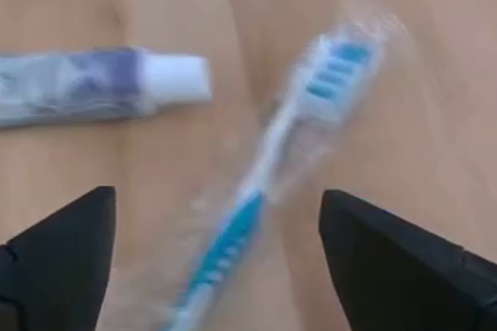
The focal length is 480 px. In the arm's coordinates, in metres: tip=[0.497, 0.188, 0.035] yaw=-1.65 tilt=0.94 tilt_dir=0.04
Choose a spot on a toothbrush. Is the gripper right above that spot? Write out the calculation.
Toothbrush: pixel (336, 69)
Spot straight below the gripper: (241, 257)
Error right in the image ≈ 0.036 m
Error up in the image ≈ 0.059 m
Image right, in the arm's axes = (cos(yaw), sin(yaw)) = (cos(-1.65), sin(-1.65)) = (-0.079, -0.997)
Image up, in the arm's axes = (-sin(yaw), cos(yaw)) = (0.997, -0.079)
Move = error right · image right + error up · image up = 0.036 · (-0.079, -0.997) + 0.059 · (0.997, -0.079) = (0.056, -0.041) m
New position = tip + move = (0.497, 0.188) + (0.056, -0.041) = (0.553, 0.147) m
Length of the move = √(0.056² + (-0.041)²) = 0.069 m
Lined up (within 0.02 m)? 0.069 ≥ 0.02, so no
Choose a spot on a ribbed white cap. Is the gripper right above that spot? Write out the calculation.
Ribbed white cap: pixel (176, 72)
Spot straight below the gripper: (241, 257)
Error right in the image ≈ -0.018 m
Error up in the image ≈ 0.058 m
Image right, in the arm's axes = (cos(yaw), sin(yaw)) = (cos(-1.65), sin(-1.65)) = (-0.079, -0.997)
Image up, in the arm's axes = (-sin(yaw), cos(yaw)) = (0.997, -0.079)
Move = error right · image right + error up · image up = -0.018 · (-0.079, -0.997) + 0.058 · (0.997, -0.079) = (0.059, 0.013) m
New position = tip + move = (0.497, 0.188) + (0.059, 0.013) = (0.556, 0.201) m
Length of the move = √(0.059² + 0.013²) = 0.060 m
Lined up (within 0.02 m)? 0.060 ≥ 0.02, so no
